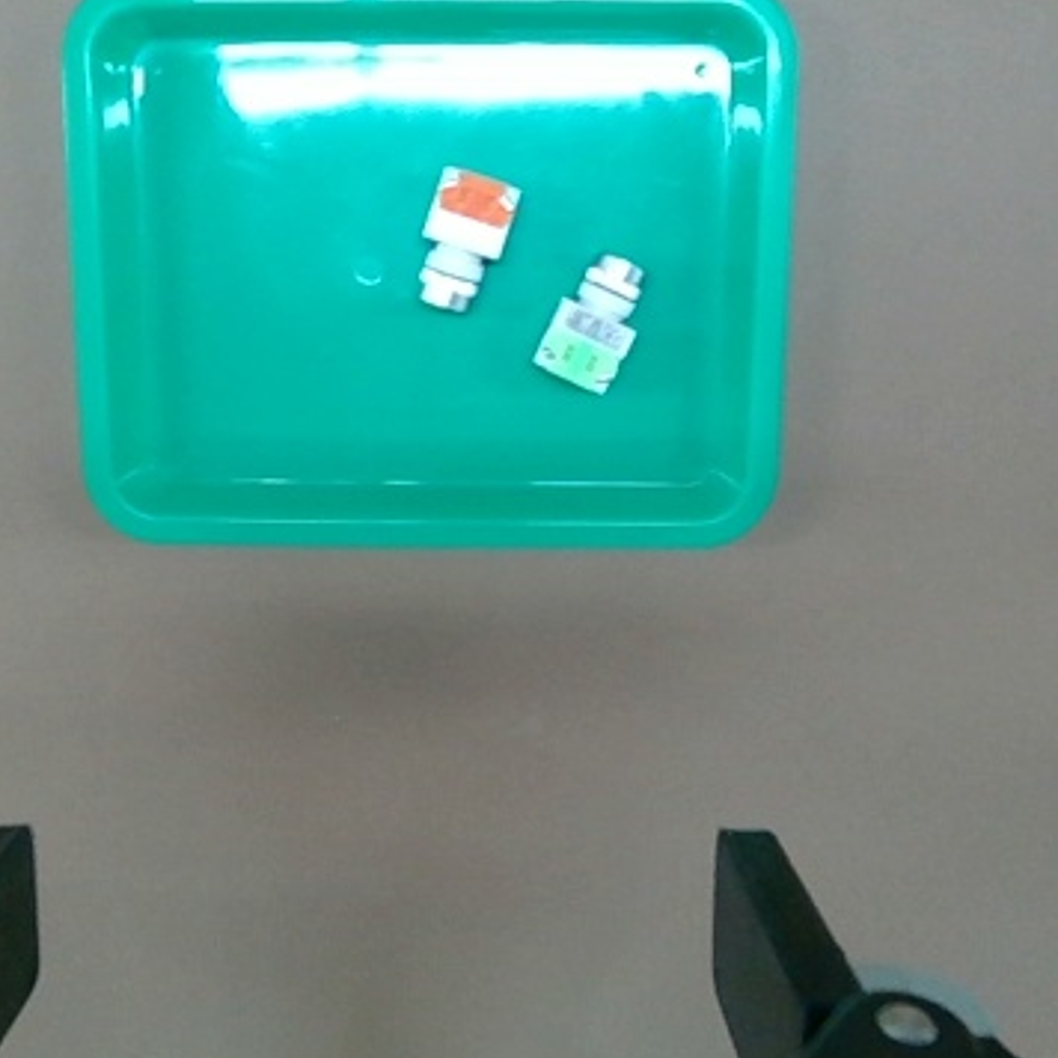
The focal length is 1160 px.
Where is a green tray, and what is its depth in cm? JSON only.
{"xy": [268, 126], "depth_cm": 54.8}
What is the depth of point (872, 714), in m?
0.593
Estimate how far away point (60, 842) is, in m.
0.613
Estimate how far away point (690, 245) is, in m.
0.554
